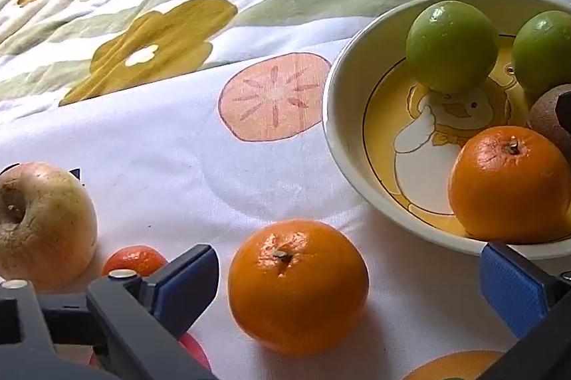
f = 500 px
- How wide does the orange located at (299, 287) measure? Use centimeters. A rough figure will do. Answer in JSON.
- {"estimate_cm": 6}
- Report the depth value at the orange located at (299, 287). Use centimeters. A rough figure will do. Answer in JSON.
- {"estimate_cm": 19}
